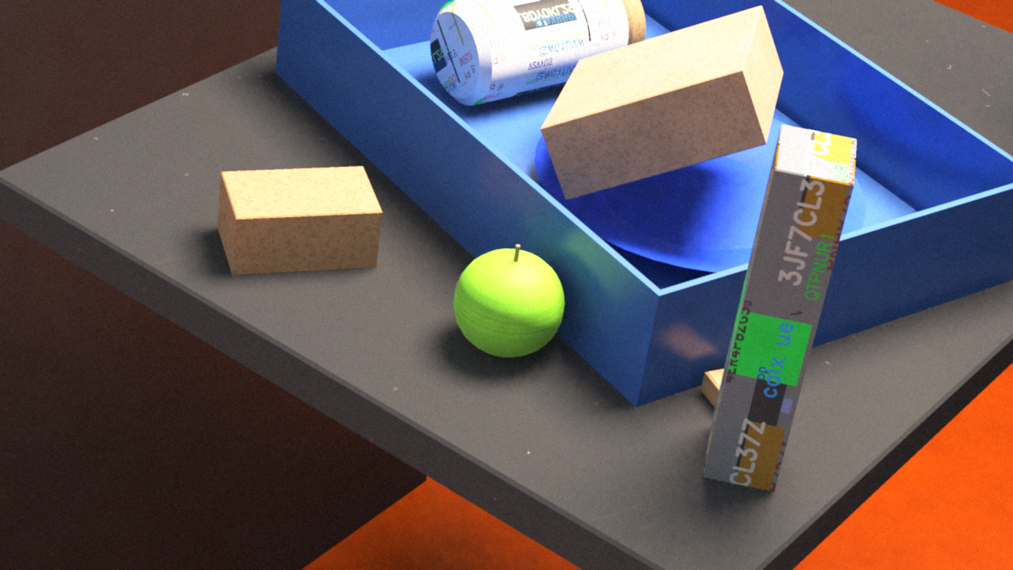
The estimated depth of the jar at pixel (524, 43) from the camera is 5 feet.
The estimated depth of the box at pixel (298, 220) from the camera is 4 feet.
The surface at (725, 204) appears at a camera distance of 4 feet.
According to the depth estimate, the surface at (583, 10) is 5 feet from the camera.
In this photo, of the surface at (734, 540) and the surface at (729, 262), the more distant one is the surface at (729, 262).
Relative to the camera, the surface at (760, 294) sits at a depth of 3 feet.
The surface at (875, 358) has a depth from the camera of 4 feet.
